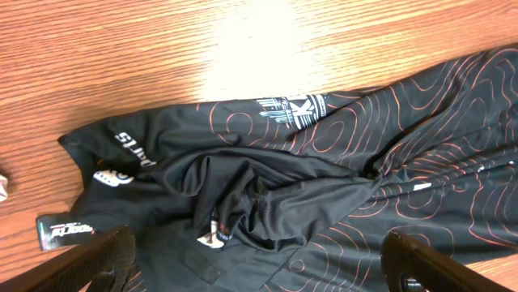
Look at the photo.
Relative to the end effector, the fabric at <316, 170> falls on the right.
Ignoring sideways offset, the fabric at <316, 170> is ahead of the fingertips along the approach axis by 0.149 m.
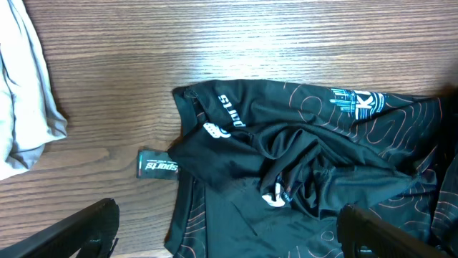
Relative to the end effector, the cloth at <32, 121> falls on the left.
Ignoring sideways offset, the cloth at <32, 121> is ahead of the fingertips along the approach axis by 0.101 m.
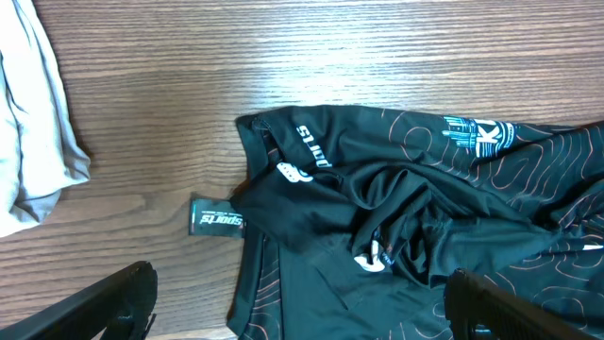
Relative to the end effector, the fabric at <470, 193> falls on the right.
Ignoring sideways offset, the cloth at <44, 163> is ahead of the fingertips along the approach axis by 0.101 m.
